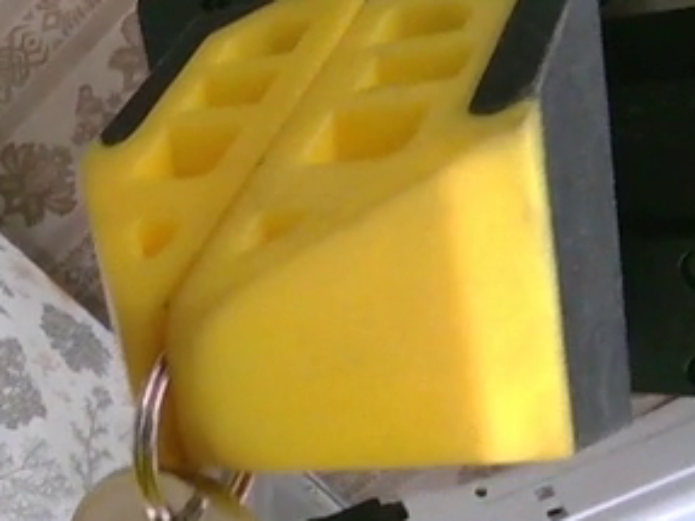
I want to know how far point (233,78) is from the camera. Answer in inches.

~4.2 in

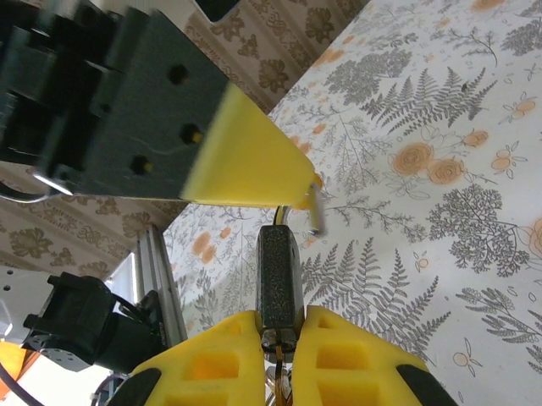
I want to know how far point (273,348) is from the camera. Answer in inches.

~3.1 in

